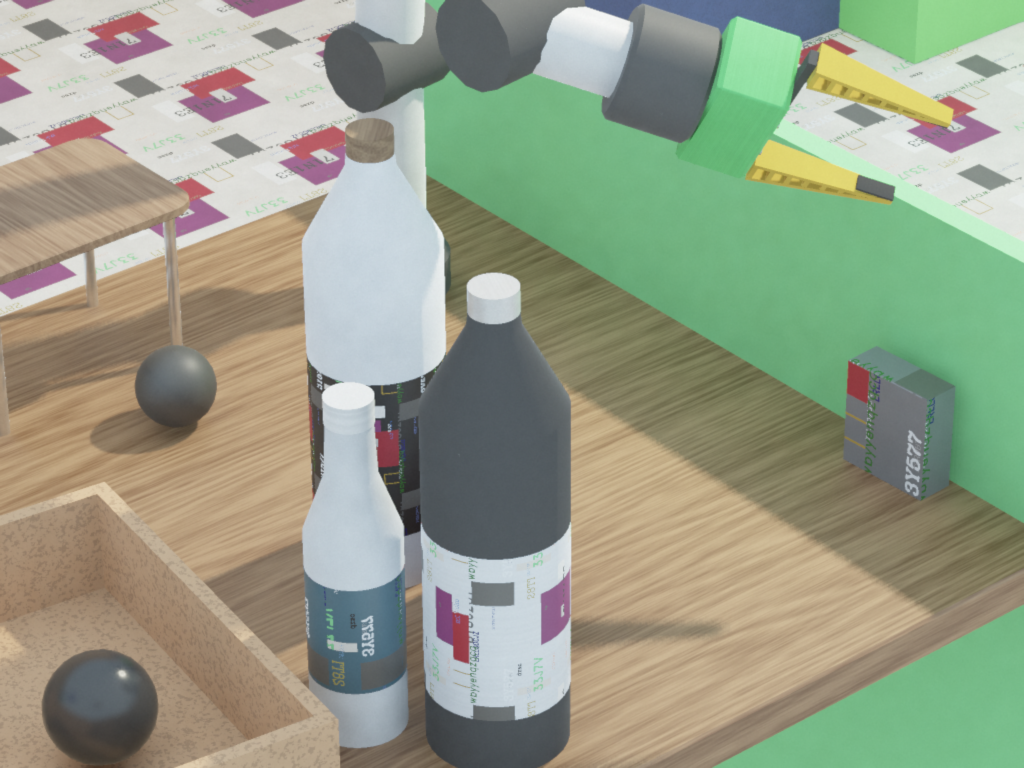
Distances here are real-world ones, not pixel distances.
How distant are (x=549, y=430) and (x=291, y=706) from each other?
22.9 centimetres

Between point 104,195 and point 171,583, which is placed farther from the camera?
point 104,195

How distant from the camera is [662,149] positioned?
251.9 centimetres

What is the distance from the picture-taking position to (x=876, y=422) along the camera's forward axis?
2372 millimetres

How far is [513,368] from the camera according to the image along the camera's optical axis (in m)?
1.99

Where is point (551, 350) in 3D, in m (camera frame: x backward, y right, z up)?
(-2.539, 0.028, 0.024)

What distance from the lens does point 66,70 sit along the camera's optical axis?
4.30 metres

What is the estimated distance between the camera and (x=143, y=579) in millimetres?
2216

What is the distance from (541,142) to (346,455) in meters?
0.64

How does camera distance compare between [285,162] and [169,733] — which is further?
[285,162]

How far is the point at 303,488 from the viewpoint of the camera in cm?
238.6

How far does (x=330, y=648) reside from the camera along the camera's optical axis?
2105 millimetres

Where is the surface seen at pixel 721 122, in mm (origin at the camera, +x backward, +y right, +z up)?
(-2157, 128, 159)

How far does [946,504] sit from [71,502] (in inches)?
22.95

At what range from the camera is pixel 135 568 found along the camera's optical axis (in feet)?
7.29

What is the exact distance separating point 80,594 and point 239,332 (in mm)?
348

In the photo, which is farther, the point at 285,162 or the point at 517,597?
the point at 285,162
